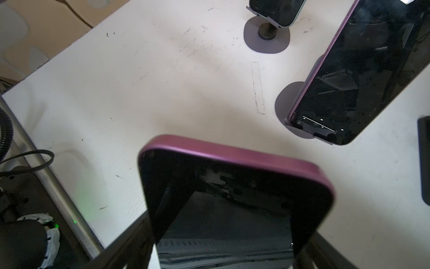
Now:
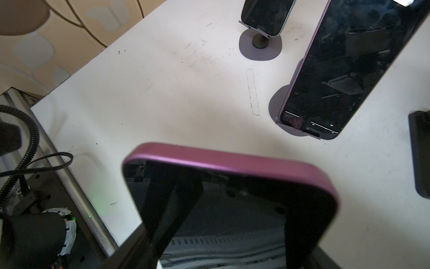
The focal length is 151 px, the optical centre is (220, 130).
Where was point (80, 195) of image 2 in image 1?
[64, 198]
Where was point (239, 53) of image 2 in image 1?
[244, 43]
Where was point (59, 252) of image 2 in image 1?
[40, 265]
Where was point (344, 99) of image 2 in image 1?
[362, 103]
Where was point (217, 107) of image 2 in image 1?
[218, 103]
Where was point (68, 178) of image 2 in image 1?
[50, 179]
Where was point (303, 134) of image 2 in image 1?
[312, 137]
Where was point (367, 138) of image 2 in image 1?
[376, 143]
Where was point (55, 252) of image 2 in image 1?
[35, 266]
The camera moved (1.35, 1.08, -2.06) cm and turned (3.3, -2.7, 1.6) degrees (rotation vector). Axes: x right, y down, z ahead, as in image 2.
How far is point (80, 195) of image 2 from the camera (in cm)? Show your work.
Same point in image 1: (64, 198)
Lens distortion: small
Corrected for the turn = (64, 198) rotated by (-3.3, 2.7, -1.6) degrees = (76, 210)
Shift in y = 210 - 195 = 15 px
Pixels from centre = 210 - 130 = 80 px
Depth = (focal length · move down - pixels from centre · move ahead) / shift = (151 · 1.08 - 80 · (-2.06)) / 15 = (163.08 - (-164.8)) / 15 = 327.88 / 15 = 21.9 cm
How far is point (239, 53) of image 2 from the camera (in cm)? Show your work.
Same point in image 1: (244, 43)
Lens distortion: small, but non-square pixels can throw off triangulation
Depth ≈ 29.4 cm
